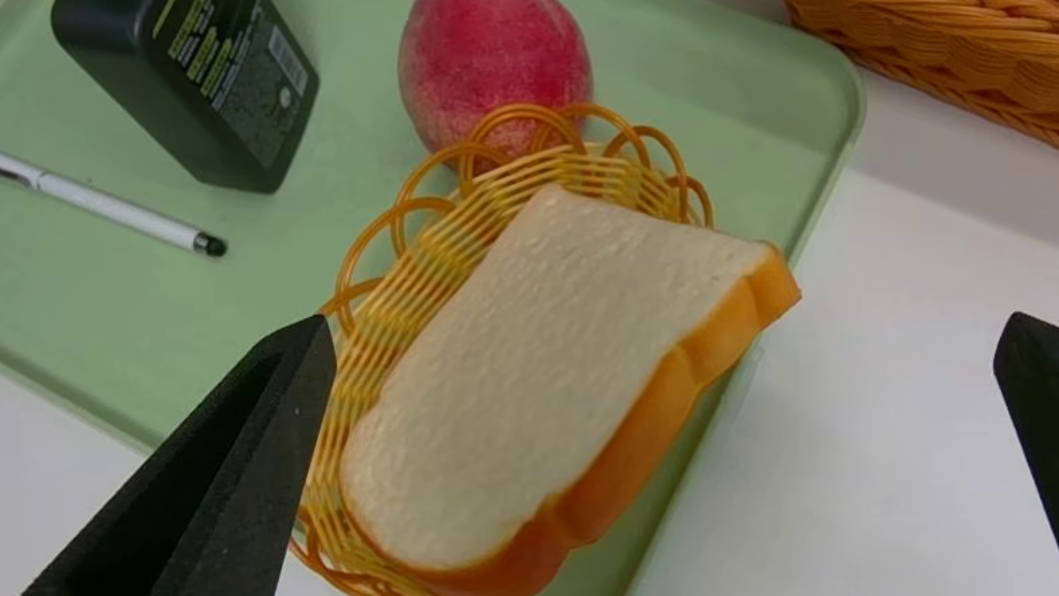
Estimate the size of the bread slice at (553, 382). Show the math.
Real size ≈ 12.8 cm
Endpoints: (401, 569), (683, 225)
Size in pixels = √((683 - 401)² + (569 - 225)²) = 445 px
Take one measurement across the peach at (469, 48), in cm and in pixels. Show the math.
Real size ≈ 6.4 cm
Endpoints: (399, 72), (571, 14)
Size in pixels = √((571 - 399)² + (72 - 14)²) = 182 px
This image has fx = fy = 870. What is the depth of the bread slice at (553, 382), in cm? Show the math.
Distance from the camera = focal length × real size / size in pixels = 870 × 12.8 / 445 = 25.0 cm
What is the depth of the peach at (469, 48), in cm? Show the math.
Distance from the camera = focal length × real size / size in pixels = 870 × 6.4 / 182 = 30.6 cm
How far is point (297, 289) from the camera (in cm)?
35.0
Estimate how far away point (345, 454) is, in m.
0.282
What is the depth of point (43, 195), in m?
0.377
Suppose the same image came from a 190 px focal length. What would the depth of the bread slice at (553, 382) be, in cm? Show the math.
Distance from the camera = focal length × real size / size in pixels = 190 × 12.8 / 445 = 5.5 cm
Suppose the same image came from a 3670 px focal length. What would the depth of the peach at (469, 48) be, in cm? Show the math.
Distance from the camera = focal length × real size / size in pixels = 3670 × 6.4 / 182 = 129.1 cm
